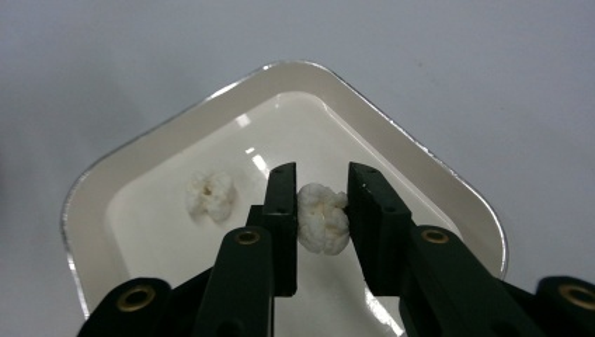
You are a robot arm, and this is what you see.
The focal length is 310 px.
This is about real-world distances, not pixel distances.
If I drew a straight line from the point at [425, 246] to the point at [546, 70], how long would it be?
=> 0.18 m
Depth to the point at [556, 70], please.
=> 0.18 m
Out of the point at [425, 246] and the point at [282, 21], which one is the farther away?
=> The point at [282, 21]
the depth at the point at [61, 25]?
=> 0.25 m
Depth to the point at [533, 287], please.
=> 0.12 m
